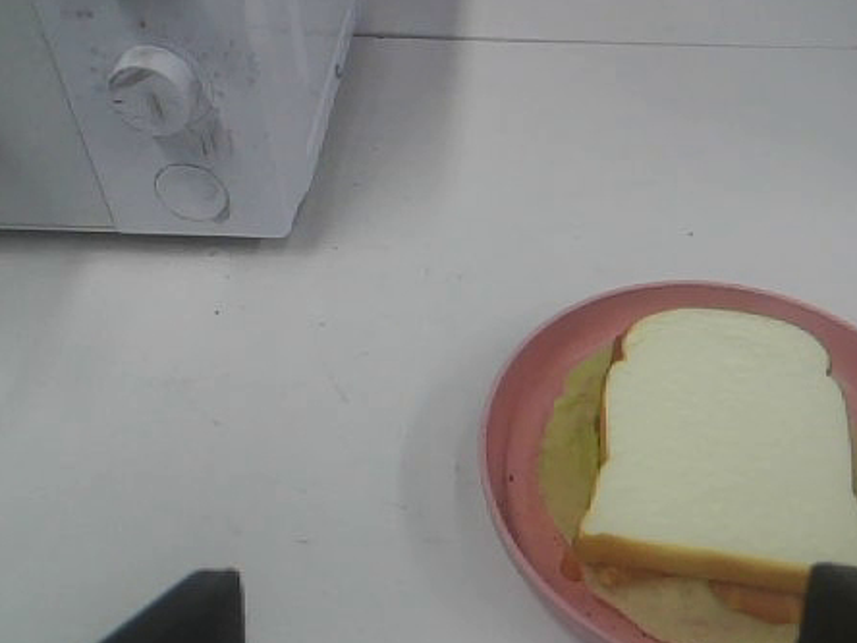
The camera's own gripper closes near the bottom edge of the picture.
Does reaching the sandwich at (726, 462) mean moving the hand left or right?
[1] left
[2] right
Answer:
2
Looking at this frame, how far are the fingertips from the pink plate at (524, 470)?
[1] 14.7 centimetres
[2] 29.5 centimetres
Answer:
2
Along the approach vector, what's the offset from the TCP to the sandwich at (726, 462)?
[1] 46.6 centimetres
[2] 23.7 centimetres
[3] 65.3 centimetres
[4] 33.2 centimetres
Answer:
2
